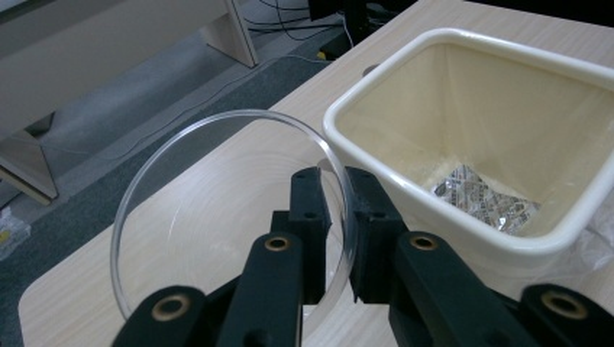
Depth of the crinkled silvery wrapper located at x=484, y=198 from the viewer? Answer in a sentence.
The crinkled silvery wrapper located at x=484, y=198 has a depth from the camera of 12 inches.

Can you tell if point x=102, y=214 is closer to the camera than point x=354, y=227? Return a boolean.
False

I want to know how far point x=135, y=74 is from the camera. Answer in a sentence.
The z-distance from the camera to point x=135, y=74 is 80 inches.

From the camera's point of view, is point x=403, y=140 more than 23 inches away? Return a boolean.
False

Which object, point x=86, y=162 or point x=574, y=90, has more distance to the camera? Answer in a sentence.
In this photo, of point x=86, y=162 and point x=574, y=90, the more distant one is point x=86, y=162.

